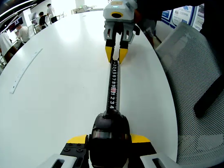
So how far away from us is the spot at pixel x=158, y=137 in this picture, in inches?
5.6 in.

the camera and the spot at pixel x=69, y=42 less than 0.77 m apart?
Yep.

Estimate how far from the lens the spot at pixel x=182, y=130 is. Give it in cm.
15.0 cm.

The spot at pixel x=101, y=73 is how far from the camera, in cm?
23.7 cm.

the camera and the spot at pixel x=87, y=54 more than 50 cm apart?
Nope.

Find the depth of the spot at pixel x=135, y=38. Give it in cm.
37.9 cm.

